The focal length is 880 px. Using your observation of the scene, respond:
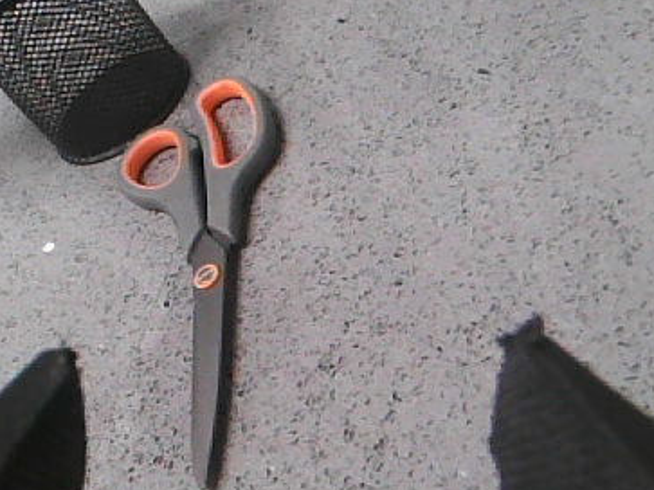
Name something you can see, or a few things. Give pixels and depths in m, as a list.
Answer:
- bin (56, 26): 0.387 m

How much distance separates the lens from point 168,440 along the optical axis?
0.998 ft

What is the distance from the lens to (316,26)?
423mm

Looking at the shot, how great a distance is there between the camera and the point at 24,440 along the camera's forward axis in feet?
0.29

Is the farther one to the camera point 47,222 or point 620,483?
point 47,222

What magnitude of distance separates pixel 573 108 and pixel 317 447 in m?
0.15

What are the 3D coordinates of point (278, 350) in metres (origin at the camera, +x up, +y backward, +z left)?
(-0.036, -0.306, 0.017)

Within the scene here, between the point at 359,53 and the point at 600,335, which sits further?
the point at 359,53

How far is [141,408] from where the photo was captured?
1.046 feet

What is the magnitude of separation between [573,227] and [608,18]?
0.10m

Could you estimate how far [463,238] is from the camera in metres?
0.30

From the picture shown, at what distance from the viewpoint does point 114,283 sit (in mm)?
370

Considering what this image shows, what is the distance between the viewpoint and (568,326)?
0.26 m

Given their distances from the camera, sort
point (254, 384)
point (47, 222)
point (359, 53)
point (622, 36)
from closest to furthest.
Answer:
point (254, 384)
point (622, 36)
point (359, 53)
point (47, 222)

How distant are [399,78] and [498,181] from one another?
83 mm

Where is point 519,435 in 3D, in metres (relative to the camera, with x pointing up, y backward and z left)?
(-0.022, -0.108, -0.023)

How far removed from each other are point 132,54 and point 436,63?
151 millimetres

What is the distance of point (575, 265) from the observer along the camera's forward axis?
0.27 metres
